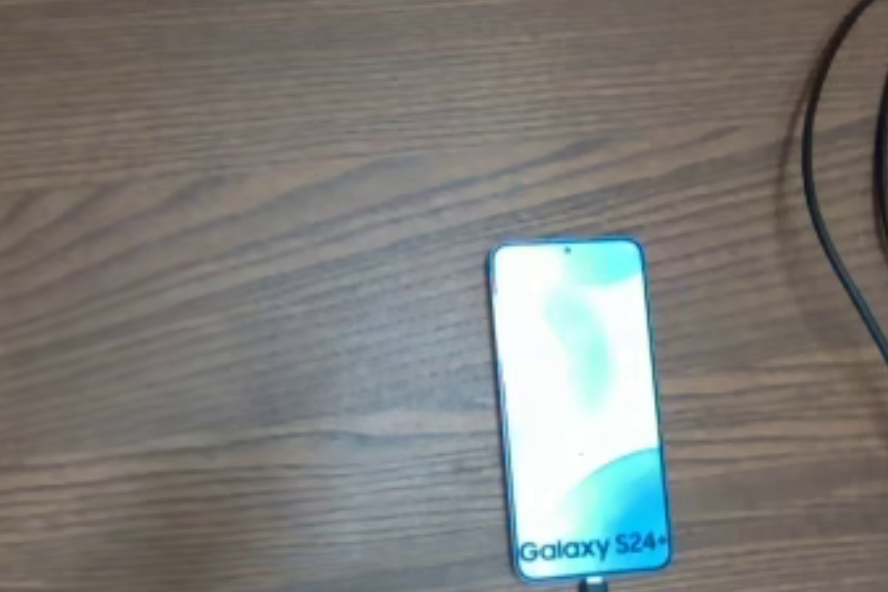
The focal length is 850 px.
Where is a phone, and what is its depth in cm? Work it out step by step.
Pixel: (569, 284)
Edge pixels: (565, 241), (594, 575)
Apparent size = √((594 − 565)² + (575 − 241)²) = 335 px
Physical size ≈ 15.7 cm
Distance from the camera = focal length × physical size ÷ apparent size = 850 × 15.7 ÷ 335 = 39.8 cm
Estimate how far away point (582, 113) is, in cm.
41.8
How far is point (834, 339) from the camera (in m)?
0.424
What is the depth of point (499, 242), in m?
0.408
